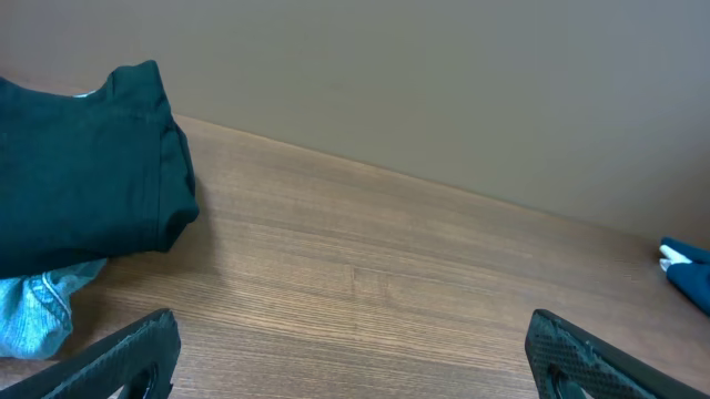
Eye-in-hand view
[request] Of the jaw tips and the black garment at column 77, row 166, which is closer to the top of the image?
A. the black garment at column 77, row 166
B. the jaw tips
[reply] A.
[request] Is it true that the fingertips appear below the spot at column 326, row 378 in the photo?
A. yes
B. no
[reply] B.
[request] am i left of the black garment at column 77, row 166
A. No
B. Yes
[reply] A.
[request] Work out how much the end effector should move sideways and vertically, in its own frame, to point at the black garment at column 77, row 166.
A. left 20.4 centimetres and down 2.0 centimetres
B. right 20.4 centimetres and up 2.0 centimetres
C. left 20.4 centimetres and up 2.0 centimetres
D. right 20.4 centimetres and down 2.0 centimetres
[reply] A.
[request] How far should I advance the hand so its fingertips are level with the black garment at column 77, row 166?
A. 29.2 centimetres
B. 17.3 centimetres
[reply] B.
